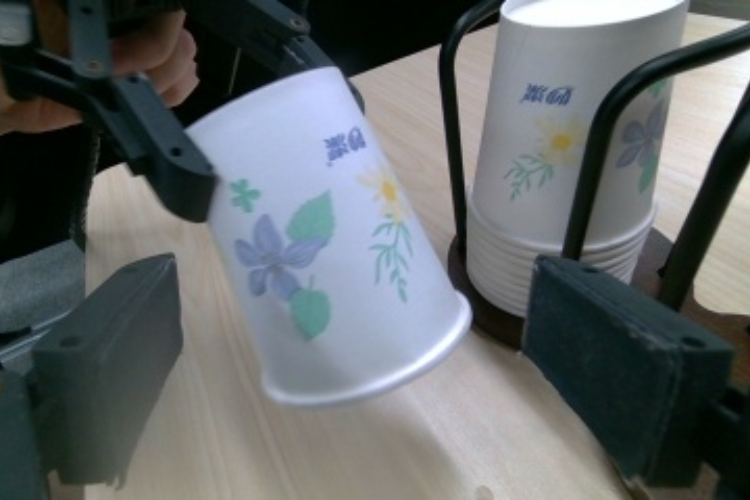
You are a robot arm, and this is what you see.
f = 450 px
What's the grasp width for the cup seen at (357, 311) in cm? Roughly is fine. 6 cm
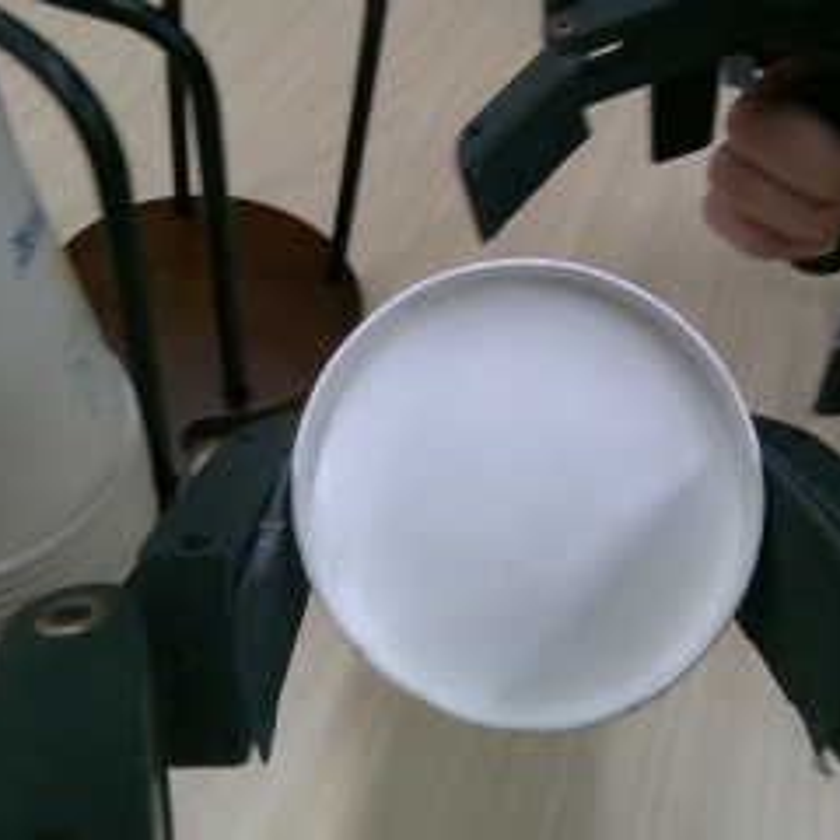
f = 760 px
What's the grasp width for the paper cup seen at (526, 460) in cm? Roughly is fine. 5 cm
